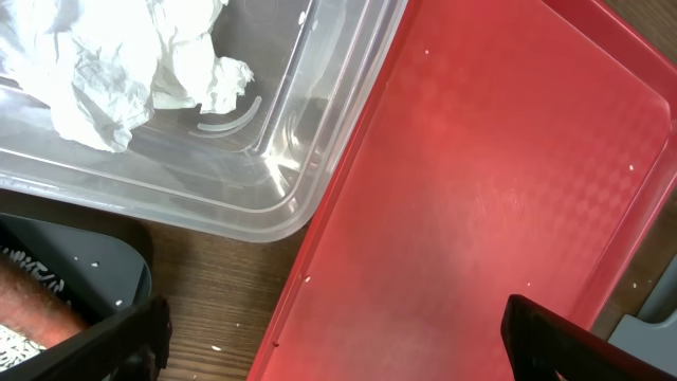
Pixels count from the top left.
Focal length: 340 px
how much further forward from the jaw tips to the rough orange-brown carrot stick located at (x=36, y=315)
I need it in inches.
Answer:
2.5in
Would the gripper have to move left or right to meet the rough orange-brown carrot stick located at (x=36, y=315)?
Answer:
left
Please report the up or down distance, in the wrist camera image, between the gripper's pointing line and the rough orange-brown carrot stick located at (x=36, y=315). I need it in inches.
Answer:
down: 2.7in
